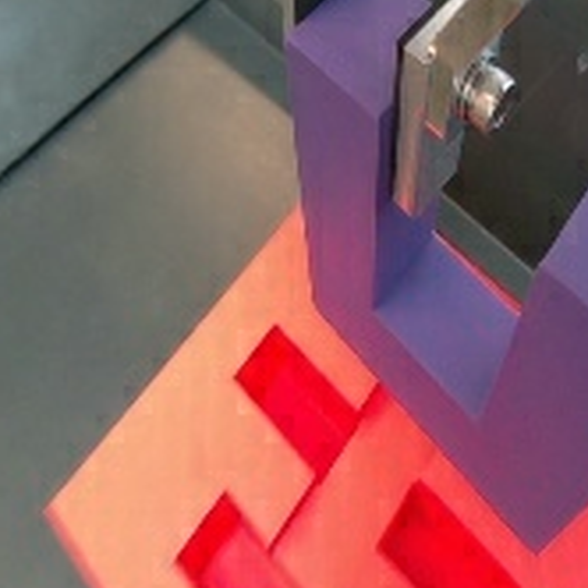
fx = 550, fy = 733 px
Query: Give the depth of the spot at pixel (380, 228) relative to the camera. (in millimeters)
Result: 156 mm.
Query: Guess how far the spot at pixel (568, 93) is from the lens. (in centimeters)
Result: 30.2 cm.
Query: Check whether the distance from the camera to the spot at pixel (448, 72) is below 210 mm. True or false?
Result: True.
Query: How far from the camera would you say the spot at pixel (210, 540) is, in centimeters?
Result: 30.1 cm.
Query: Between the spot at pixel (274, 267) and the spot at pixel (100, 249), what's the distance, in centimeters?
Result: 15.1 cm.
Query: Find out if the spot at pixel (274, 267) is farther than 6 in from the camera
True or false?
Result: True.
